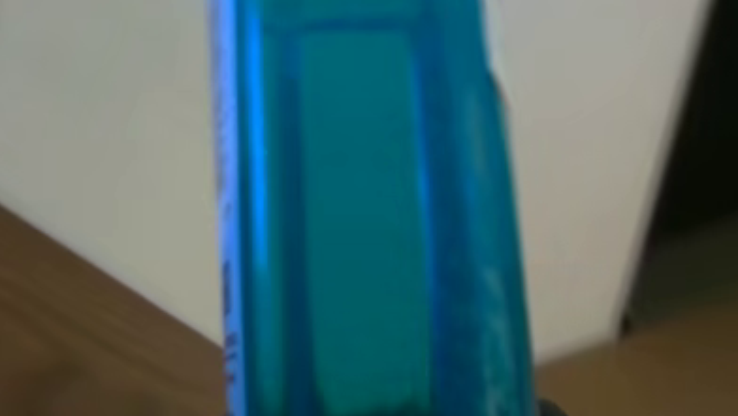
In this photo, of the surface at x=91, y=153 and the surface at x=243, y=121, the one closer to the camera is the surface at x=243, y=121.
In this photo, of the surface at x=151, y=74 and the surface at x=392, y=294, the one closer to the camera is the surface at x=392, y=294.
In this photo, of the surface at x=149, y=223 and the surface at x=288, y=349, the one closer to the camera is the surface at x=288, y=349.
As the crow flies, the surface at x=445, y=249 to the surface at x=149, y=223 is 298 millimeters.
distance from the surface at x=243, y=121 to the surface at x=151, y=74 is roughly 204 millimeters
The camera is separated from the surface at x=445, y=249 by 64 millimeters.
